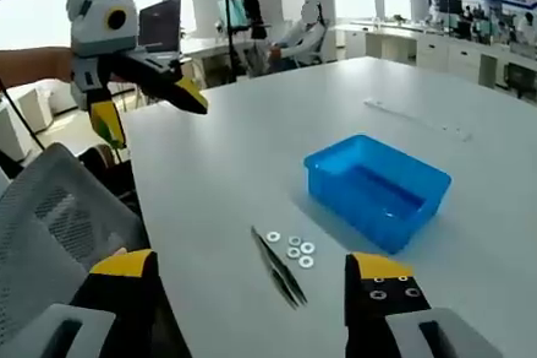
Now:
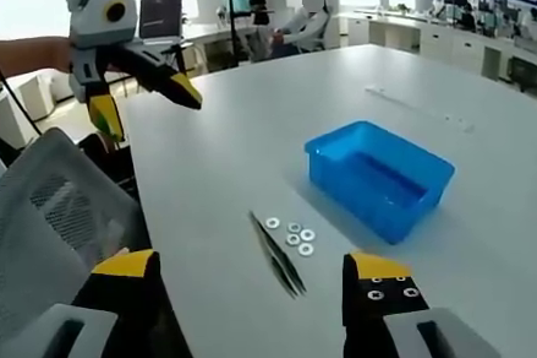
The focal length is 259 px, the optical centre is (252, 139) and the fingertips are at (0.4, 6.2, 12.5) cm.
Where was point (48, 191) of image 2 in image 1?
[50, 203]
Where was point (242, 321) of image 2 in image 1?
[244, 331]
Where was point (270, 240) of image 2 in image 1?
[271, 254]
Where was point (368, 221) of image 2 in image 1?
[368, 233]
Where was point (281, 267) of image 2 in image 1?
[282, 279]
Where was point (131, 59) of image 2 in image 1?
[134, 67]
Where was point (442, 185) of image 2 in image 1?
[439, 195]
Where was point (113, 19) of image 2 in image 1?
[114, 26]
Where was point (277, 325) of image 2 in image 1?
[278, 334]
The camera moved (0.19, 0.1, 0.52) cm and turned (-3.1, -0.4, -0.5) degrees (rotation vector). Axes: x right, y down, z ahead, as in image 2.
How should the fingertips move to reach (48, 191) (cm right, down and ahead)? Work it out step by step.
In image 1: (50, 203)
Lens distortion: too large to triangulate
Depth ~ 20.0 cm
Right of the camera ~ -20.9 cm
Down from the camera ~ 5.4 cm
From the fingertips = (right, down, depth) - fingertips = (-20.9, 5.4, 20.0) - (0.4, 6.2, 12.5) = (-21.3, -0.8, 7.5) cm
Would the fingertips close on that exact spot? no
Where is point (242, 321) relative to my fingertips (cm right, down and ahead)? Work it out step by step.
In image 1: (244, 331)
Lens distortion: too large to triangulate
Depth ~ 18.4 cm
Right of the camera ~ -0.8 cm
Down from the camera ~ 15.8 cm
From the fingertips = (right, down, depth) - fingertips = (-0.8, 15.8, 18.4) - (0.4, 6.2, 12.5) = (-1.2, 9.6, 5.9) cm
Would the fingertips close on that exact spot? no
